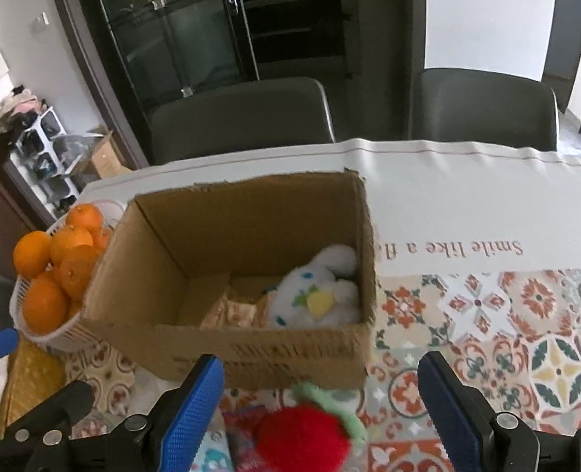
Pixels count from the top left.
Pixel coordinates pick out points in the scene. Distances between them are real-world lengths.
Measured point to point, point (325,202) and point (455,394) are 229 millimetres apart.
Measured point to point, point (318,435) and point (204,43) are 1528 millimetres apart.
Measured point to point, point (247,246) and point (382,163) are 291 millimetres apart.
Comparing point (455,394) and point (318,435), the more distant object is point (318,435).
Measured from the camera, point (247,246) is 347 millimetres away.
